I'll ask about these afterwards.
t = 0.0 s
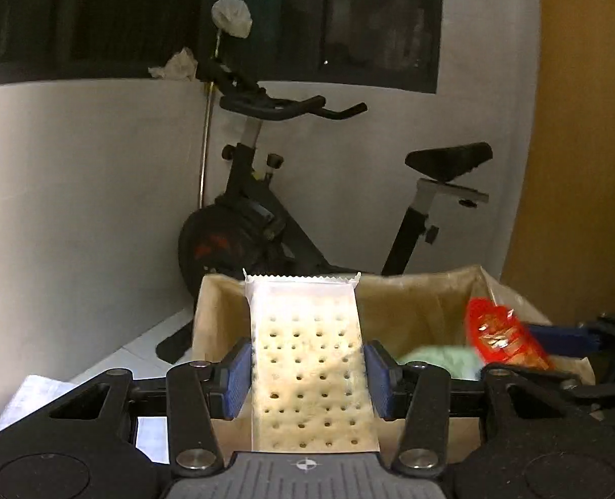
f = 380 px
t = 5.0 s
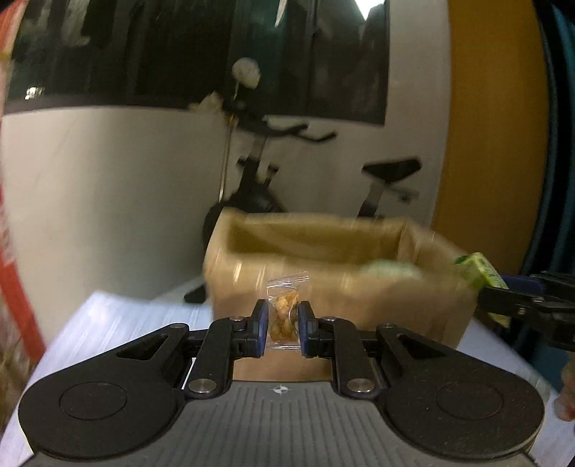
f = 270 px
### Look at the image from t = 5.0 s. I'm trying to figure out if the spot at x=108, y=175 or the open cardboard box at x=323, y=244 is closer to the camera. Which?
the open cardboard box at x=323, y=244

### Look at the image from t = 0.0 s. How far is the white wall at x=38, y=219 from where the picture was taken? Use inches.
35.3 in

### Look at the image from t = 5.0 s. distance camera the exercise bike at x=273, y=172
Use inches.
47.3 in

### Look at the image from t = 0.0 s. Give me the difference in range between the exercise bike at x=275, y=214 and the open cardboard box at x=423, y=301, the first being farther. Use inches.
31.9 in

